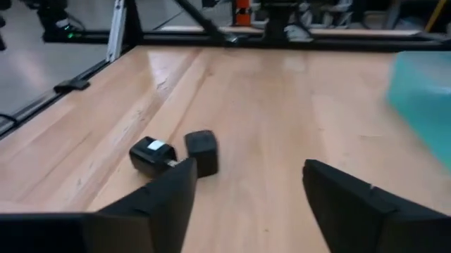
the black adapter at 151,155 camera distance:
22 cm
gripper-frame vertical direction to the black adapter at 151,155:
down
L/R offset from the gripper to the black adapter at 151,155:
8 cm to the left
